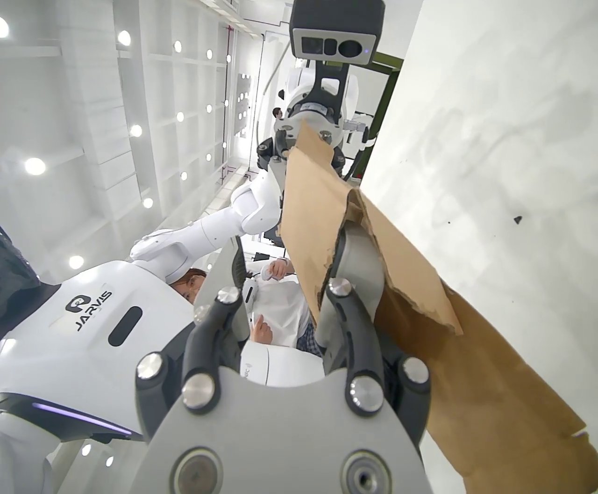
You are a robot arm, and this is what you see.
depth from camera for the carton at (x=411, y=280)
8.5 centimeters
what's the gap in depth from point (x=338, y=462) to point (x=329, y=98)
19.7 centimeters
In this photo, does point (x=281, y=436) lie less than 7 centimeters from the point the shot was taken from? Write 1 for yes and 0 for no.
1
If I'm looking through this camera, how far away is point (x=118, y=161)?
359.3 centimeters
Please report the distance between the lens and point (x=240, y=136).
613.0 centimeters
